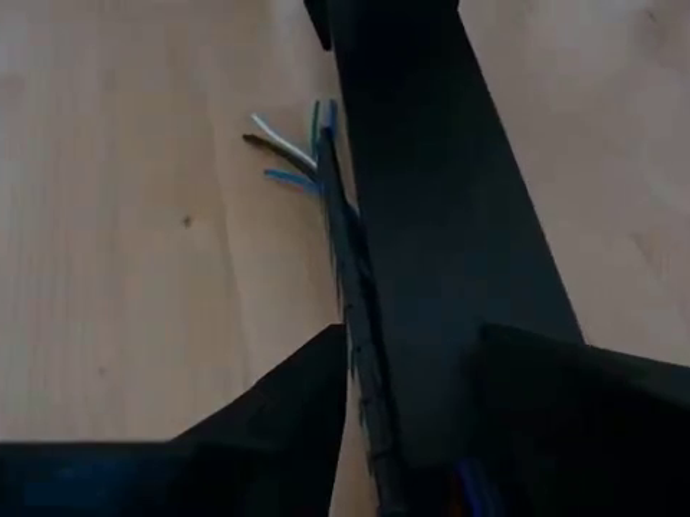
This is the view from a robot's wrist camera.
Question: which is nearer, the surface at x=32, y=174 or the surface at x=285, y=309
Answer: The surface at x=285, y=309.

Question: Checking: how far is the surface at x=36, y=104 from my camera right now? A rough figure will do. Write numbers in words.
Answer: Twenty-three centimetres.

Question: Depth reading at the surface at x=626, y=193? A rough figure will do. Write numbers in words.
Answer: Twenty-one centimetres.

Question: The surface at x=298, y=233 — depth? A rough figure will do. Write numbers in words.
Answer: Twenty centimetres.

Question: I'd like the distance from the camera to the surface at x=38, y=134. A rough figure will do. Write numbers in words.
Answer: Twenty-two centimetres.

Question: Guess how far the surface at x=13, y=198 is from the lens. A rough figure will do. Write numbers in words.
Answer: Twenty centimetres.

